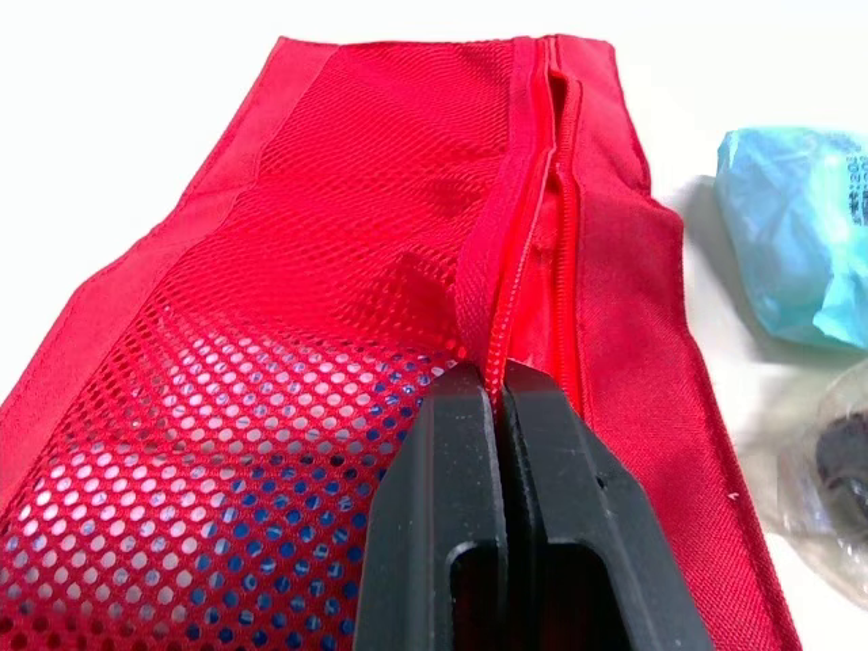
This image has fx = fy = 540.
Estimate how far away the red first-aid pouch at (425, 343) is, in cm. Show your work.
Physical span ≈ 17.4 cm
Opposite edges: (44, 343), (693, 343)
Apparent span = 693 − 44 = 649 px
Distance from the camera = focal length × physical span ÷ apparent span = 540 × 17.4 ÷ 649 = 14.5 cm
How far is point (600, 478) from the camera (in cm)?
6.2
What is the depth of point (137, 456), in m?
0.102
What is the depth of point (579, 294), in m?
0.139
